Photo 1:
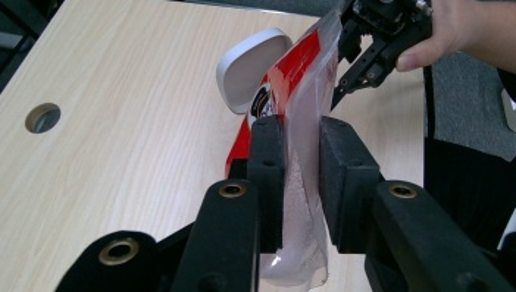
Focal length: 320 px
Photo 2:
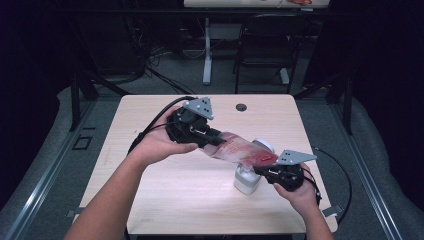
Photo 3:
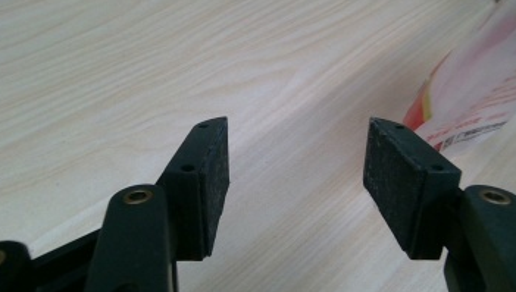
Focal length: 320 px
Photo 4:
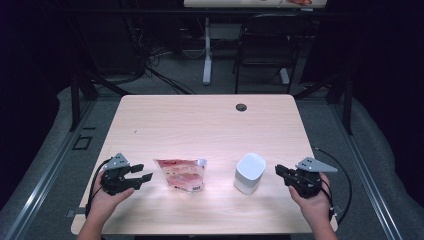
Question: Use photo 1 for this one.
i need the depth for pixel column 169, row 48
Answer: 49.8 centimeters

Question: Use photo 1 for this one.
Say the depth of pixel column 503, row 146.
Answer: 97.1 centimeters

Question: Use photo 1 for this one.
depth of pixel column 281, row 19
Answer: 50.4 centimeters

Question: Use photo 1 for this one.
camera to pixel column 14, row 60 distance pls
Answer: 140.3 centimeters

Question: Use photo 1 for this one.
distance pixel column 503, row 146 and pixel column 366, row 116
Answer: 85.1 centimeters

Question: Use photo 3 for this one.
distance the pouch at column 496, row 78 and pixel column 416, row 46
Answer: 12.6 centimeters

